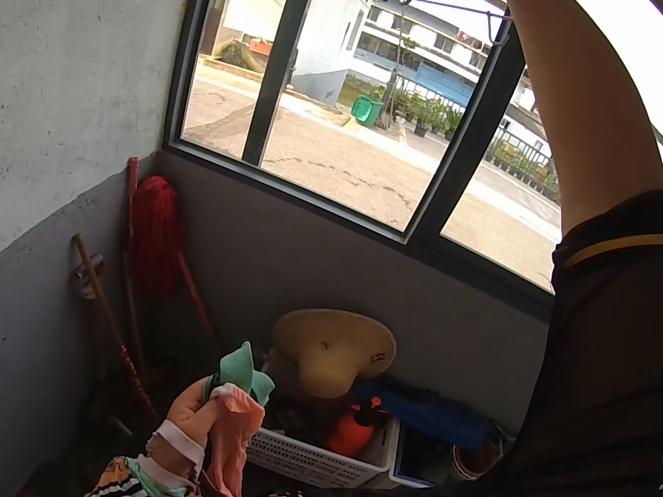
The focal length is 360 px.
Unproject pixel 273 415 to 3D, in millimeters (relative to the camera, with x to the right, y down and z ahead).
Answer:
(-198, 629, 1234)

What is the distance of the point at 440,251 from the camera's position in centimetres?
92.4

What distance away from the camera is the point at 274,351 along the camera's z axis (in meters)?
1.171

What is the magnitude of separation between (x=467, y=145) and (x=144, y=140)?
0.814m

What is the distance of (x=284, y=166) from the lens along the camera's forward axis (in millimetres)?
3603

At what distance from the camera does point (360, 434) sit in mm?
1137

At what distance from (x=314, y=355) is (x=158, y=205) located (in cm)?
62.7

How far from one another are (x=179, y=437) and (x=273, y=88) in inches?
32.71

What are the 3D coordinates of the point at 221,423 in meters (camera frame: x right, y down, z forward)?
(-0.109, 0.187, 0.334)

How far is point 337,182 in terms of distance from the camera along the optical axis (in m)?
3.664

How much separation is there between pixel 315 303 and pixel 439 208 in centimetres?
60.1

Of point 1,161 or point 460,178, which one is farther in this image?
point 460,178

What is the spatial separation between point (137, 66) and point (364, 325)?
3.034 feet

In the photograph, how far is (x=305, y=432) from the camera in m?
1.322

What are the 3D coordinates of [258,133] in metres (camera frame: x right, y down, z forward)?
(-0.191, -0.312, 0.921)

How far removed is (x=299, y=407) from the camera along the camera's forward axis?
126.3cm

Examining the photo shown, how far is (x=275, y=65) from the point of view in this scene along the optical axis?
823 mm

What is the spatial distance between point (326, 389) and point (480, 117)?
0.850m

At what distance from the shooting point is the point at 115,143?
69.7 cm
